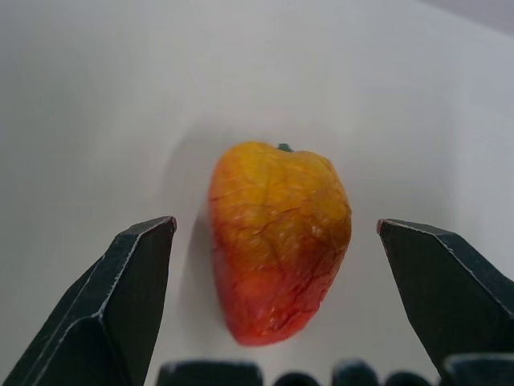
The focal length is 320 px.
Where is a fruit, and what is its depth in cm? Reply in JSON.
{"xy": [278, 238], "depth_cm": 9.5}
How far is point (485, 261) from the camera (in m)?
0.067
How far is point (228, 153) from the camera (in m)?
0.112
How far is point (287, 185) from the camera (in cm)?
10.1
